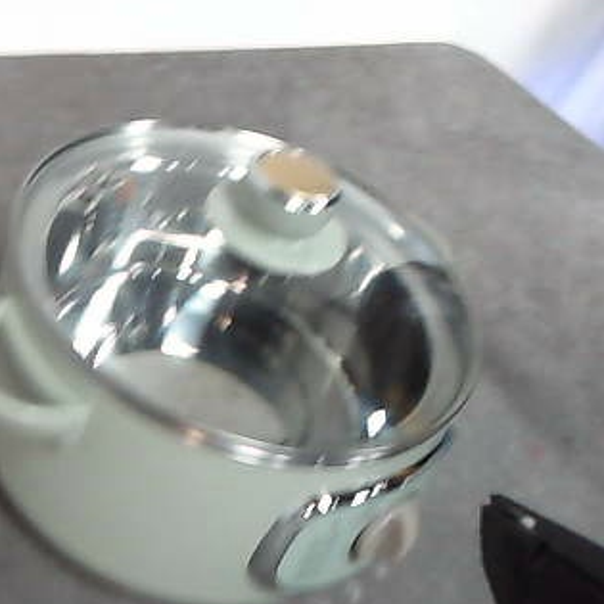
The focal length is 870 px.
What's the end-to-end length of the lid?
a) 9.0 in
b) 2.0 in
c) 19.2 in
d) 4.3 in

a

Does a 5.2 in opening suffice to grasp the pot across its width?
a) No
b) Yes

a

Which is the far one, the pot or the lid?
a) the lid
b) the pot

a

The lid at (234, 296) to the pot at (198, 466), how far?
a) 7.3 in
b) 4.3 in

a

